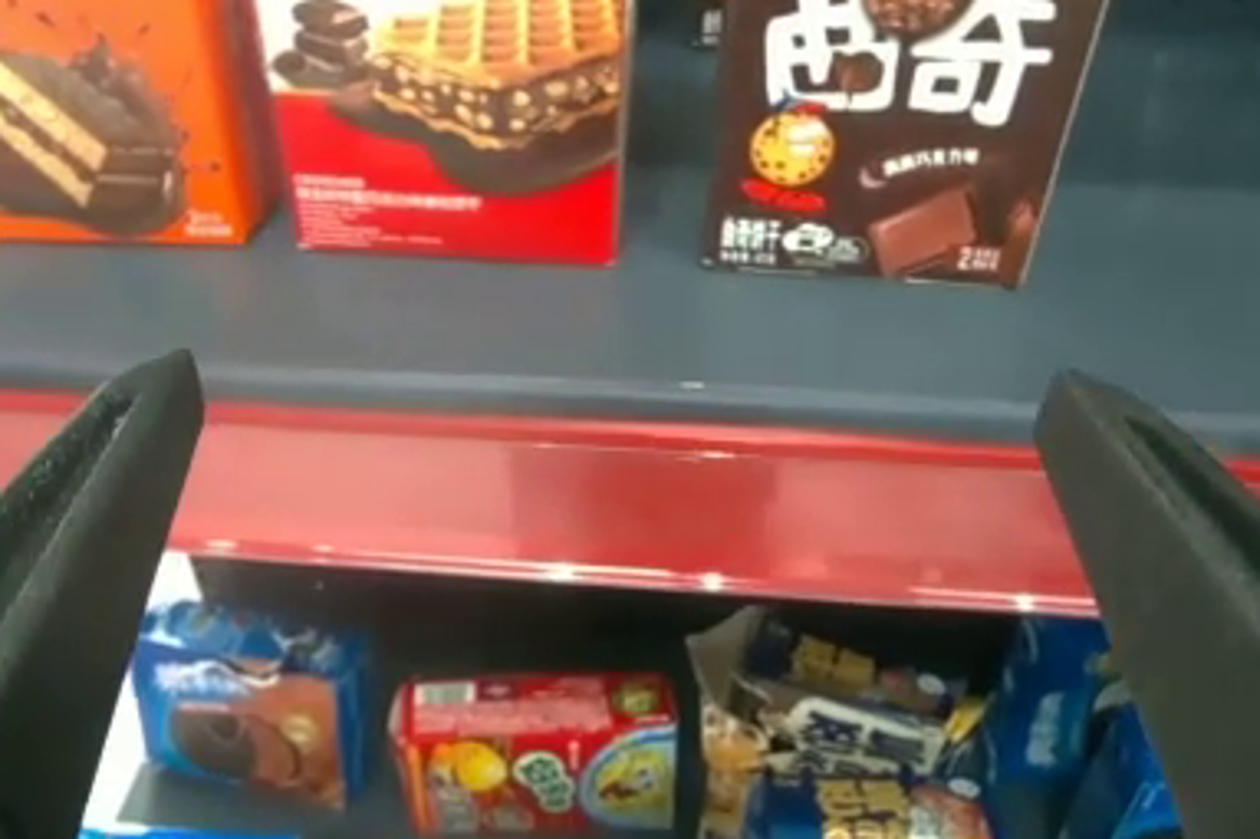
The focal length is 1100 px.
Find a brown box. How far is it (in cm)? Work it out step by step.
Pixel: (912, 54)
Edge pixels: (723, 43), (1084, 75)
Size in pixels = √((1084 − 723)² + (75 − 43)²) = 362 px
Physical size ≈ 9.0 cm
Depth = focal length × physical size ÷ size in pixels = 1100 × 9.0 ÷ 362 = 27.3 cm
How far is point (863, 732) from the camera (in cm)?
51.9
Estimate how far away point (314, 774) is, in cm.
63.3
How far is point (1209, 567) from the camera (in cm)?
9.6
